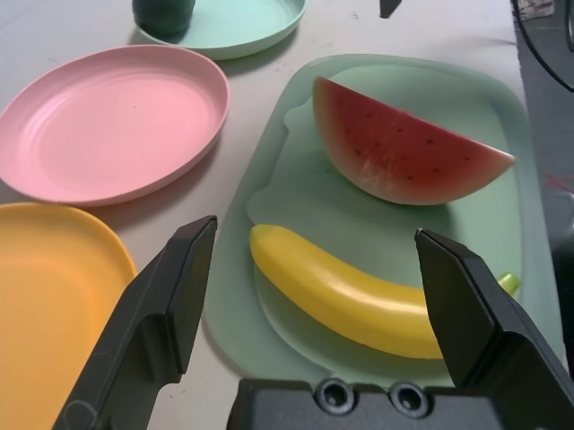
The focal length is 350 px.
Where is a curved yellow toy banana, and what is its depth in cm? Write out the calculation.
Pixel: (381, 313)
Edge pixels: (330, 328), (357, 269)
Span in the image = sqrt((357 - 330)^2 + (328 - 269)^2) = 65 px
Physical span: about 3.4 cm
Distance = focal length * physical span / span in the image = 350 * 3.4 / 65 = 18.3 cm
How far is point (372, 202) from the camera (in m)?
0.254
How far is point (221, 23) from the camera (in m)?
0.408
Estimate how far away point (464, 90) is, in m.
0.330
